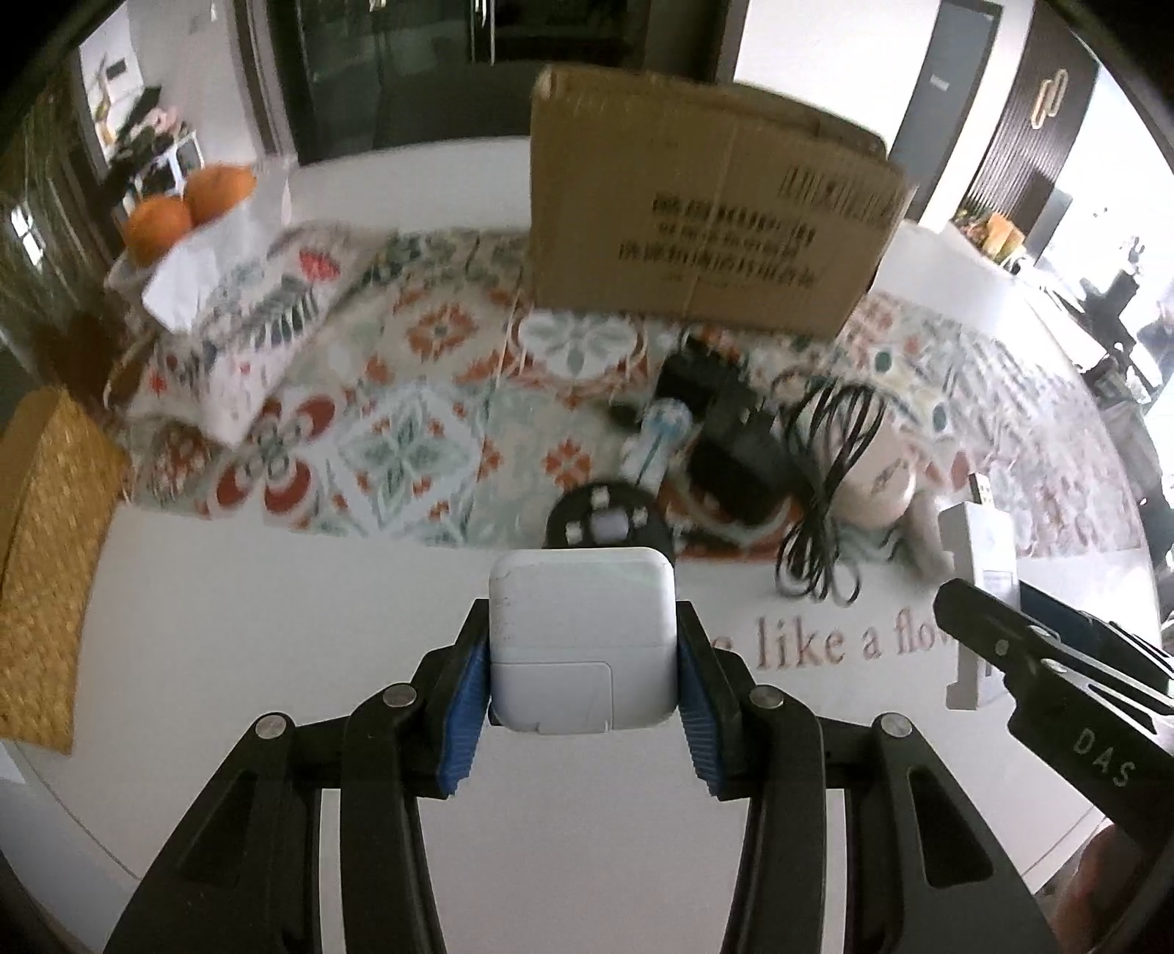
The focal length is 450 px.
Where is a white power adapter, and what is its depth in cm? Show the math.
Location: (580, 624)
Opposite edges: (489, 643), (676, 639)
Size in pixels = √((676 - 489)² + (643 - 639)²) = 187 px
Actual size ≈ 4.0 cm
Depth = focal length · actual size / size in pixels = 450 · 4.0 / 187 = 9.6 cm
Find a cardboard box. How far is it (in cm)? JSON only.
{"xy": [679, 200], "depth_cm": 20.5}
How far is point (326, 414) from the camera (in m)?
0.245
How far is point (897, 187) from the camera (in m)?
0.166
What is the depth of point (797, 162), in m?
0.171
